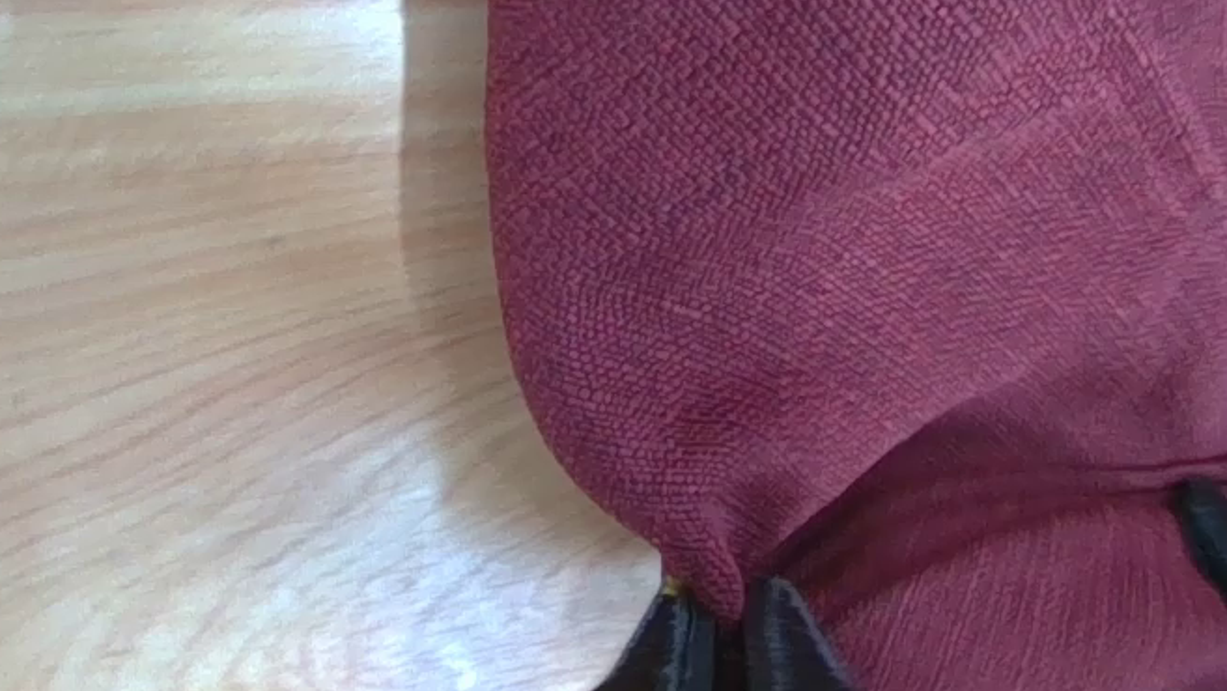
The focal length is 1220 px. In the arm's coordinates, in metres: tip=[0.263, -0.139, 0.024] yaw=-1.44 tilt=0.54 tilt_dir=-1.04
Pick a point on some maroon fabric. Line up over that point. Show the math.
Maroon fabric: at (1114, 126)
Going straight down, the gripper lands at: (665, 518)
Error right in the picture ≈ 0.060 m
Error up in the picture ≈ 0.047 m
Picture right, in the arm's axes = (cos(yaw), sin(yaw)) = (cos(-1.44), sin(-1.44)) = (0.130, -0.991)
Picture up, in the arm's axes = (-sin(yaw), cos(yaw)) = (0.991, 0.130)
Move = error right × picture right + error up × picture up = 0.060 × (0.130, -0.991) + 0.047 × (0.991, 0.130) = (0.054, -0.053) m
New position = tip + move = (0.263, -0.139) + (0.054, -0.053) = (0.317, -0.192) m
Length of the move = √(0.054² + (-0.053)²) = 0.076 m
Lined up already (within 0.02 m)? 0.076 ≥ 0.02, so no
